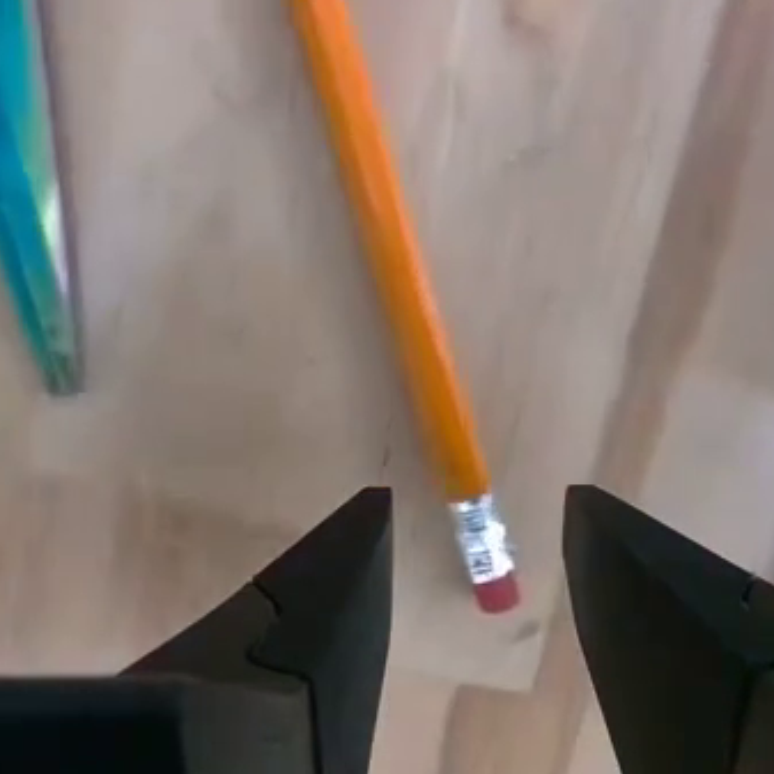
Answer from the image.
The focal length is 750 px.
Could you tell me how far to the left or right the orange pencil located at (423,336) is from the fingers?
Left: 0.011 m
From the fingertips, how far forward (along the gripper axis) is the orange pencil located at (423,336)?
Approx. 0.015 m
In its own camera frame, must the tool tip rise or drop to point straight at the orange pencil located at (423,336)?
Up
